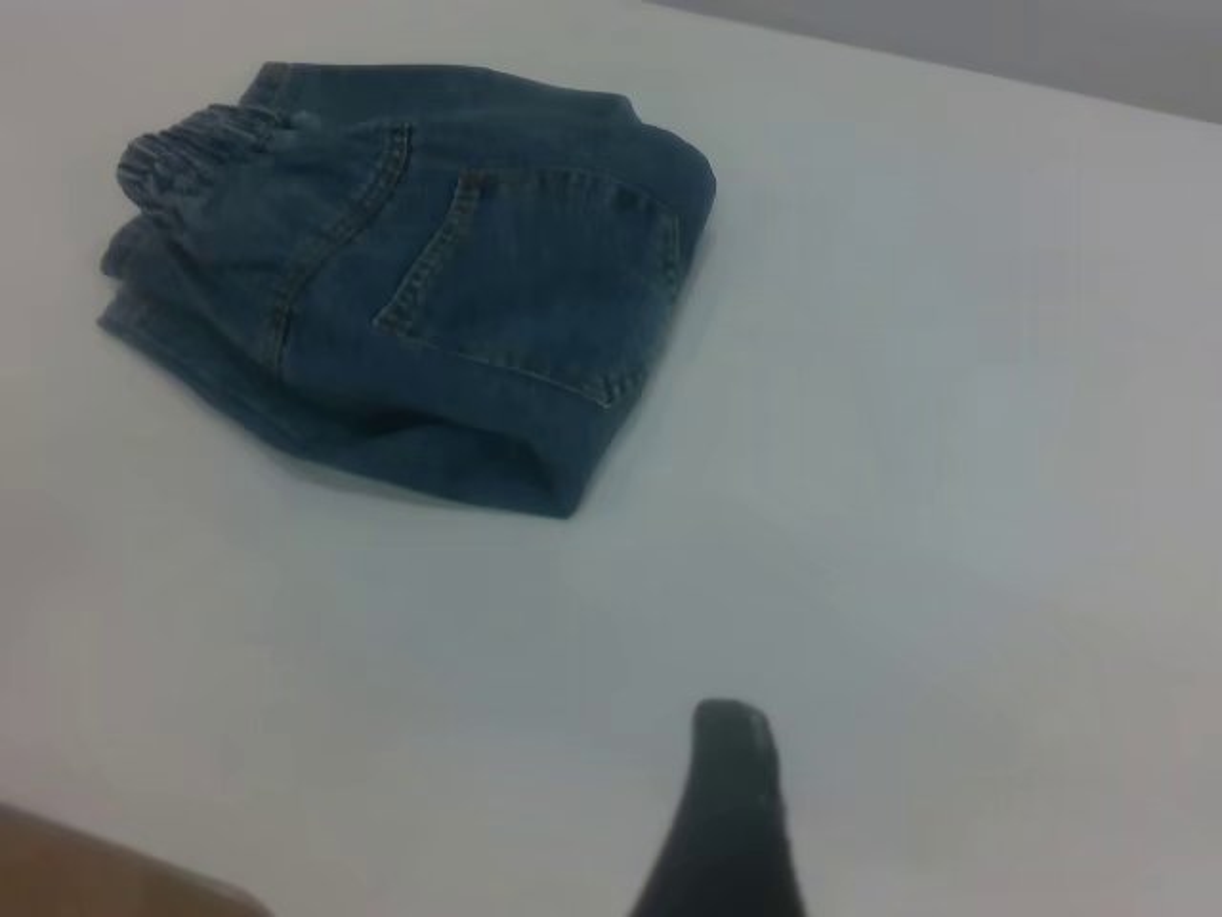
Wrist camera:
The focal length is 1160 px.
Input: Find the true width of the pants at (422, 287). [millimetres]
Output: 247 millimetres
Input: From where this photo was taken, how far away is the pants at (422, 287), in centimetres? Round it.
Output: 51 centimetres
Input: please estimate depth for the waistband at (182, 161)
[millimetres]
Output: 509 millimetres
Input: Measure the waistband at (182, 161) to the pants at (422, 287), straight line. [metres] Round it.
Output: 0.12 metres
